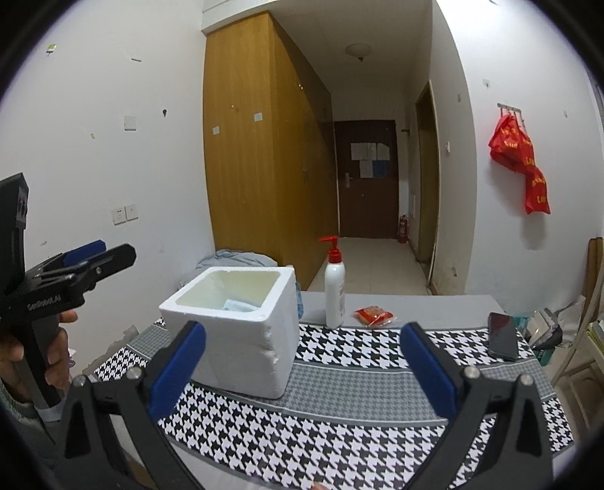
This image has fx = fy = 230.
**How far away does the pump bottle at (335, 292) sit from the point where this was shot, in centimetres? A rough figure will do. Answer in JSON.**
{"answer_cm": 46}

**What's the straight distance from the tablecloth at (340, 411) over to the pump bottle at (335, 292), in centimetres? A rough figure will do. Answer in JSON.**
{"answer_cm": 24}

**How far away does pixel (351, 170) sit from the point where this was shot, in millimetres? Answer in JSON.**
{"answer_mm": 3634}

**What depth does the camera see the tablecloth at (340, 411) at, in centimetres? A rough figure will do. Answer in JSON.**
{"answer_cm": 28}

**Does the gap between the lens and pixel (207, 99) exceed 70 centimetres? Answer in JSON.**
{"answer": true}

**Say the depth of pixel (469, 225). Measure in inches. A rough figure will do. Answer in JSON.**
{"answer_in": 45}

